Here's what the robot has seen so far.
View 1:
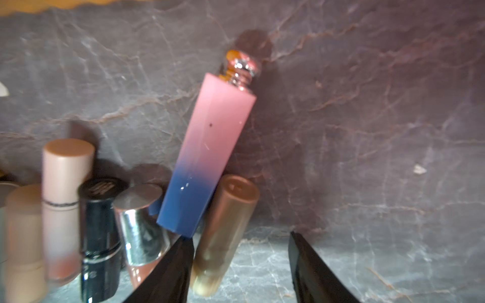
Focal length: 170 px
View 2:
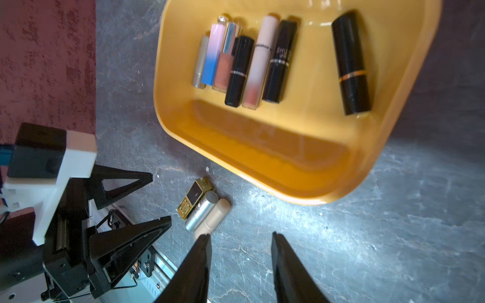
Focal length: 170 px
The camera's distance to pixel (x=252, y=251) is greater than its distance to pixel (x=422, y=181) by 0.099 m.
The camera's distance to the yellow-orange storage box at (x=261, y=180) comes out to 0.150 m.
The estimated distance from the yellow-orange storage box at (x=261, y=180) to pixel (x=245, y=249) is 0.148 m.
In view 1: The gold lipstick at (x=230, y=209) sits 0.078 m from the camera.
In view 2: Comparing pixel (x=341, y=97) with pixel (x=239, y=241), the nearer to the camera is pixel (x=341, y=97).
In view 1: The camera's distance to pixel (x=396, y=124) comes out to 0.077 m.
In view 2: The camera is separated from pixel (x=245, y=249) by 0.248 m.
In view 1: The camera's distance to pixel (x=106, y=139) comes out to 0.094 m.
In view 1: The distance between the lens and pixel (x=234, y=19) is 0.072 m.
